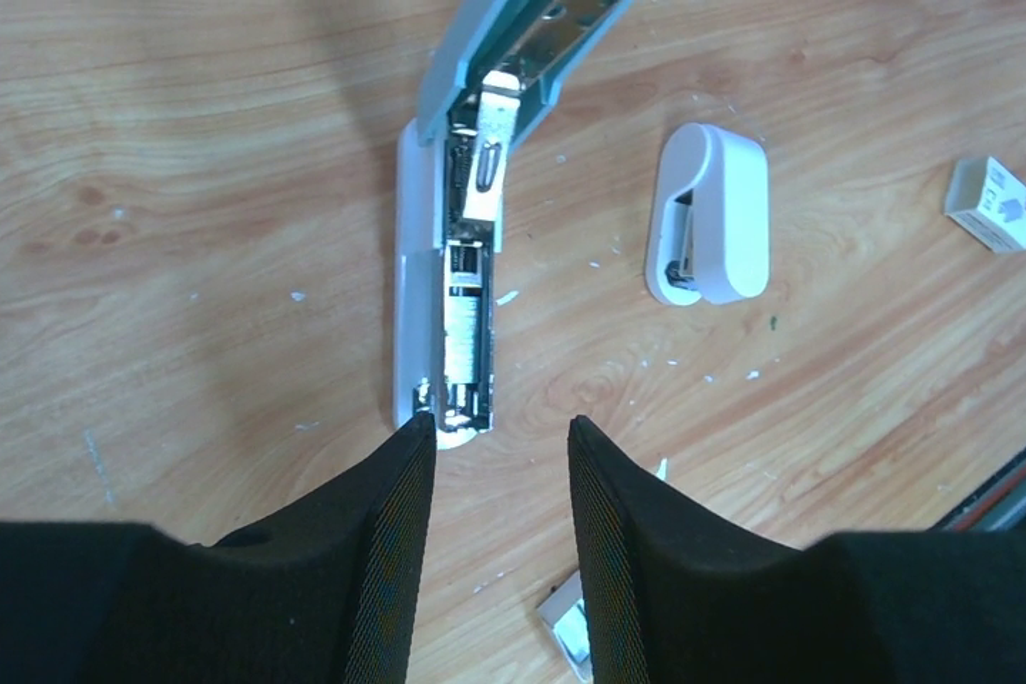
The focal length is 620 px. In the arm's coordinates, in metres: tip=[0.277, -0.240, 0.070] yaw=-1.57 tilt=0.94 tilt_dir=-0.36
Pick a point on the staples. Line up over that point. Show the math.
Staples: at (567, 639)
Where the gripper would land: (449, 408)
Offset right in the image ≈ 0.057 m
Offset up in the image ≈ -0.090 m
Image right, in the arm's axes = (cos(yaw), sin(yaw)) = (cos(-1.57), sin(-1.57)) = (0.001, -1.000)
Image up, in the arm's axes = (-sin(yaw), cos(yaw)) = (1.000, 0.001)
Move = offset right × image right + offset up × image up = 0.057 × (0.001, -1.000) + (-0.090) × (1.000, 0.001) = (-0.090, -0.057) m
Target = tip + move = (0.277, -0.240) + (-0.090, -0.057) = (0.187, -0.297) m
Distance to move = √((-0.090)² + (-0.057)²) = 0.107 m
Lined up to begin with (within 0.02 m)? 0.107 ≥ 0.02, so no
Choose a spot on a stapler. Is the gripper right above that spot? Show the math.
Stapler: at (448, 307)
Where the gripper would land: (449, 408)
Offset right in the image ≈ -0.002 m
Offset up in the image ≈ 0.029 m
Image right, in the arm's axes = (cos(yaw), sin(yaw)) = (cos(-1.57), sin(-1.57)) = (0.001, -1.000)
Image up, in the arm's axes = (-sin(yaw), cos(yaw)) = (1.000, 0.001)
Move = offset right × image right + offset up × image up = -0.002 × (0.001, -1.000) + 0.029 × (1.000, 0.001) = (0.029, 0.002) m
Target = tip + move = (0.277, -0.240) + (0.029, 0.002) = (0.306, -0.238) m
Distance to move = √(0.029² + 0.002²) = 0.029 m
Lined up (within 0.02 m)? 0.029 ≥ 0.02, so no
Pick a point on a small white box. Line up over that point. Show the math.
Small white box: at (996, 203)
Where the gripper would land: (449, 408)
Offset right in the image ≈ 0.301 m
Offset up in the image ≈ 0.096 m
Image right, in the arm's axes = (cos(yaw), sin(yaw)) = (cos(-1.57), sin(-1.57)) = (0.001, -1.000)
Image up, in the arm's axes = (-sin(yaw), cos(yaw)) = (1.000, 0.001)
Move = offset right × image right + offset up × image up = 0.301 × (0.001, -1.000) + 0.096 × (1.000, 0.001) = (0.096, -0.301) m
Target = tip + move = (0.277, -0.240) + (0.096, -0.301) = (0.373, -0.541) m
Distance to move = √(0.096² + (-0.301)²) = 0.316 m
Lined up to begin with (within 0.02 m)? 0.316 ≥ 0.02, so no
